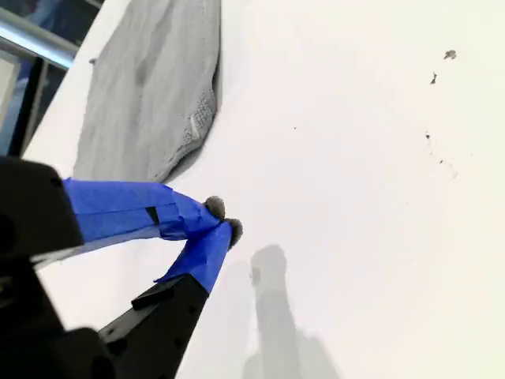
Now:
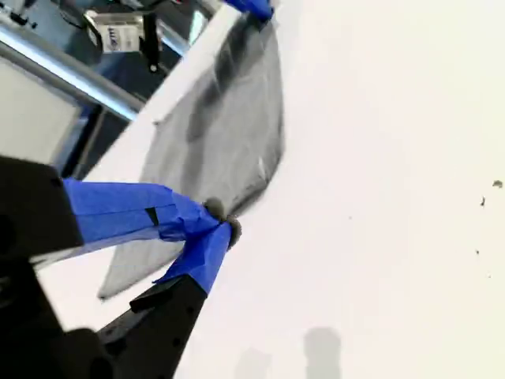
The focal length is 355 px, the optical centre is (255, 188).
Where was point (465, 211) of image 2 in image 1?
[414, 93]
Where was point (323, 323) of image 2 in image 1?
[270, 244]
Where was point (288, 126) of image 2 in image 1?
[225, 38]
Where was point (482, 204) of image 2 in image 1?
[432, 82]
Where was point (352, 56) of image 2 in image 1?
out of view
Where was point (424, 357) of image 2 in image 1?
[373, 262]
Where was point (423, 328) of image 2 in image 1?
[371, 231]
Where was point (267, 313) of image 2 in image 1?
hidden
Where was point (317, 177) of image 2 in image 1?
[258, 89]
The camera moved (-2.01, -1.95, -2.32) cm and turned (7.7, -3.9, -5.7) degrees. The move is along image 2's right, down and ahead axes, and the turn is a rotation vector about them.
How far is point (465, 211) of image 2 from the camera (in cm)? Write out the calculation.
Match in image 1: (414, 93)
Lens distortion: small
Corrected for the turn = (414, 93) rotated by (-7.7, 3.9, 5.7) degrees = (446, 158)
Disparity in y = 158 - 211 = -53 px
Pixels from centre = 158 - 188 = -30 px
Depth = (focal length * move down - pixels from centre * move ahead) / disparity = (355 * (-1.95) - (-30) * (-2.32)) / (-53) = (-692.25 - 69.6) / (-53) = -761.85 / (-53) = 14.4 cm
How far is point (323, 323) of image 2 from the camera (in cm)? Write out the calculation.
Match in image 1: (270, 244)
Lens distortion: small
Corrected for the turn = (270, 244) rotated by (-7.7, 3.9, 5.7) degrees = (287, 297)
Disparity in x = 287 - 323 = -36 px
Pixels from centre = 287 - 255 = 32 px
Depth = (focal length * move right - pixels from centre * move ahead) / disparity = (355 * (-2.01) - 32 * (-2.32)) / (-36) = (-713.55 - (-74.24)) / (-36) = -639.31 / (-36) = 17.8 cm
